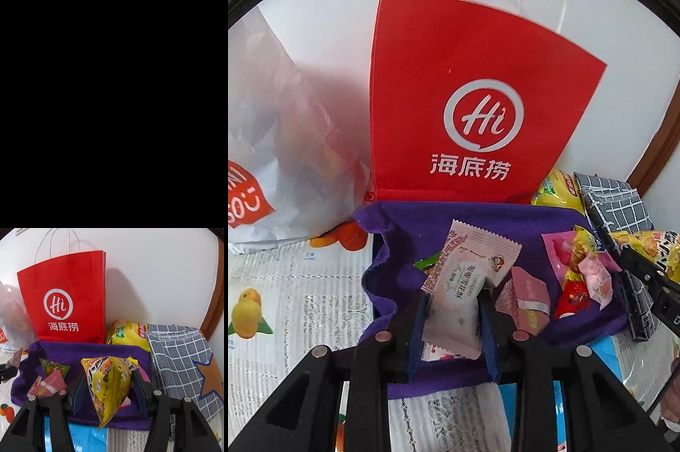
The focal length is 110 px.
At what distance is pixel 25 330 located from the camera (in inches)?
10.50

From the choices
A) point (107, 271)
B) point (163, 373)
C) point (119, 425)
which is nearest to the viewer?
point (119, 425)

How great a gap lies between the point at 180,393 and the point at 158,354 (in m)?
0.114

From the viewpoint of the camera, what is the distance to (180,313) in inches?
13.98

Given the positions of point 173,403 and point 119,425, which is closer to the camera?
point 173,403

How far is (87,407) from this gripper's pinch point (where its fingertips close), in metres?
0.133

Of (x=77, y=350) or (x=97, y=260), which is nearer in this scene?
(x=97, y=260)

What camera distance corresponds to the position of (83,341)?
290 millimetres

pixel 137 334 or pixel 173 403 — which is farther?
pixel 137 334

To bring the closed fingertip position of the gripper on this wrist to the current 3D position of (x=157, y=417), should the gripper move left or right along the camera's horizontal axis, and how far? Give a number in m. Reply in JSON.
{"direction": "right", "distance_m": 0.030}

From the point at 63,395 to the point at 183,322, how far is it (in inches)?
19.08

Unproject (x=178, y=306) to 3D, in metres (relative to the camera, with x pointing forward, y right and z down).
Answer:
(0.339, 0.259, -0.132)

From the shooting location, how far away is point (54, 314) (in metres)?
0.238

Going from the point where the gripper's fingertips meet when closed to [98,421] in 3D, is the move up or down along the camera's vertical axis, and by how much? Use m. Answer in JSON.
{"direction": "down", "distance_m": 0.104}

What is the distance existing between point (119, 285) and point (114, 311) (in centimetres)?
9.4

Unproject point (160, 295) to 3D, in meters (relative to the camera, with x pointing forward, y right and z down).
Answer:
(0.320, 0.169, -0.156)

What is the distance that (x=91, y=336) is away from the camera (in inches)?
10.99

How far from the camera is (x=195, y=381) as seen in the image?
0.216m

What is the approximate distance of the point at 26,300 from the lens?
20.2 centimetres

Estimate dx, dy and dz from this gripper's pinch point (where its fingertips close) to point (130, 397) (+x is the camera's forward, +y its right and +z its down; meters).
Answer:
(0.079, 0.042, 0.082)

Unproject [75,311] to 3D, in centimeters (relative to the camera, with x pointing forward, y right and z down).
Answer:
(23.1, -8.3, -6.7)

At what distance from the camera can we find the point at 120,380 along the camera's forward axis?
0.284ft

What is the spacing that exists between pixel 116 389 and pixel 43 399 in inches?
2.55

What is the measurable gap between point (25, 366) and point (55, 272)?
0.245 m

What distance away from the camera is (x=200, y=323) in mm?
377

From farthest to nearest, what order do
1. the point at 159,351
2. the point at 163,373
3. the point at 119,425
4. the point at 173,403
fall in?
1. the point at 159,351
2. the point at 163,373
3. the point at 119,425
4. the point at 173,403

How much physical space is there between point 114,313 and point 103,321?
125mm
